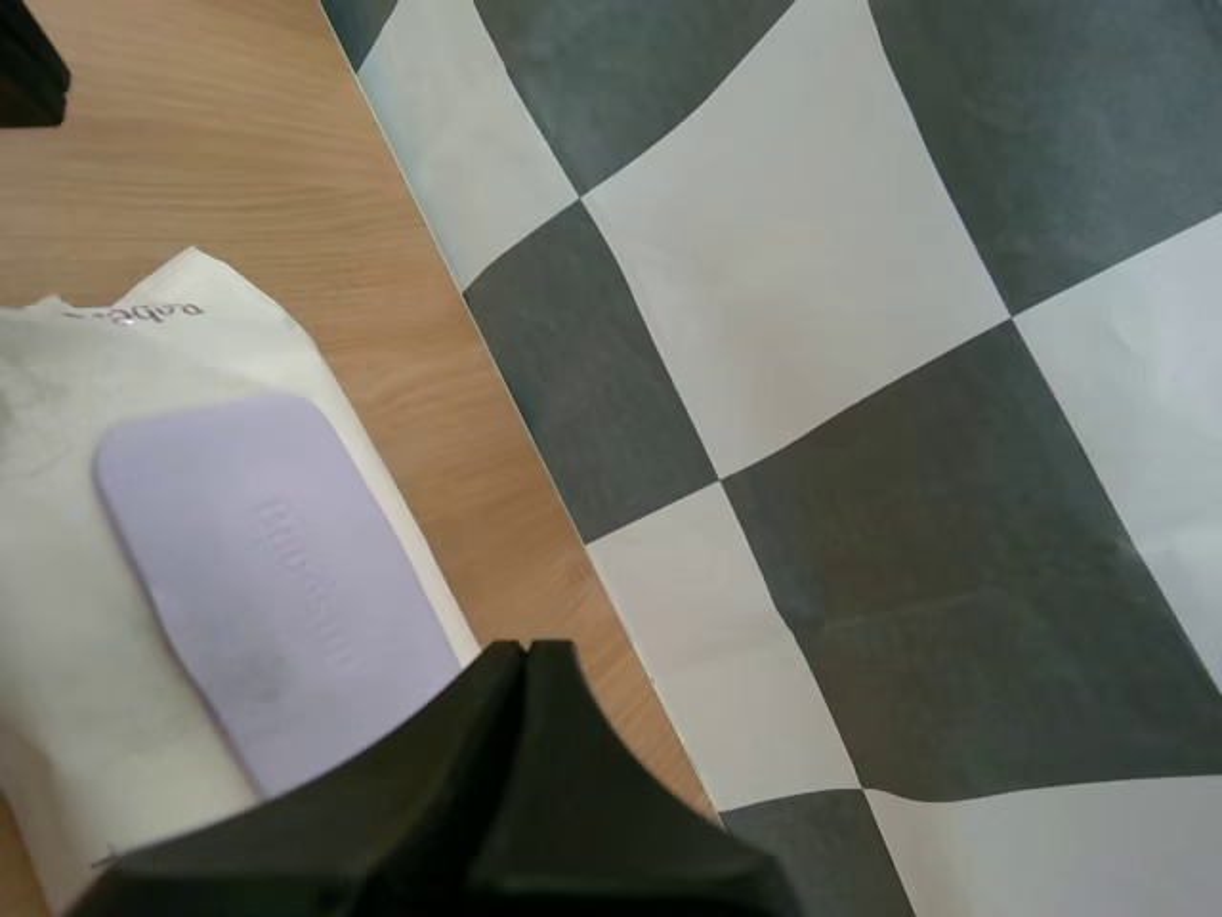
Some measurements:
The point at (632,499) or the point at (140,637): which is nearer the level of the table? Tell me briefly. The point at (632,499) is lower.
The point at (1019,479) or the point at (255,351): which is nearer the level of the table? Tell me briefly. It's the point at (255,351).
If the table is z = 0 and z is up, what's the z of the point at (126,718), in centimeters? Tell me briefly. Its height is 6.7 cm.
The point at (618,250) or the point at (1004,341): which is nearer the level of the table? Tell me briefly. The point at (618,250) is lower.
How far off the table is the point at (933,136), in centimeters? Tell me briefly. Its height is 23.3 cm.
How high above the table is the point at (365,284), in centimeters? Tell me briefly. It's 0.0 cm up.
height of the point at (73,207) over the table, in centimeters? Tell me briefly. It's 0.0 cm up.
